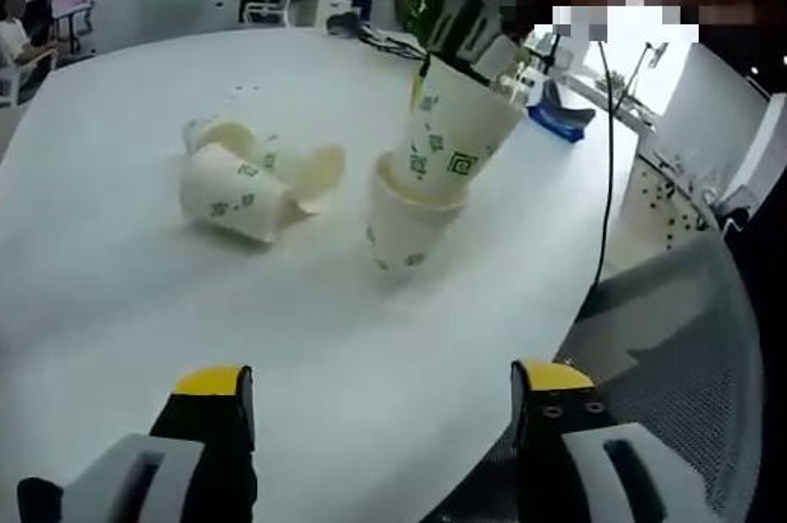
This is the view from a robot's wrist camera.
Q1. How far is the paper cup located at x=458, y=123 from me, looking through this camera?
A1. approximately 18.3 centimetres

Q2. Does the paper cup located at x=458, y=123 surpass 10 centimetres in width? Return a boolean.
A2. false

